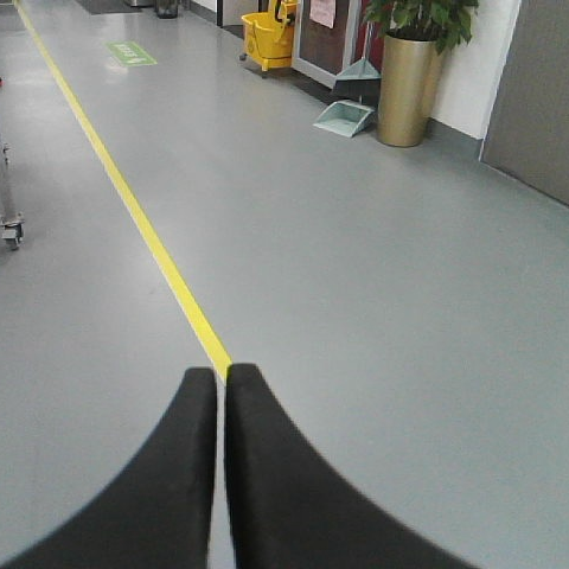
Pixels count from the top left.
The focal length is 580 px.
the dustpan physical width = 0.3 m
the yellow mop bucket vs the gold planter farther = the yellow mop bucket
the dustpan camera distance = 3.3 m
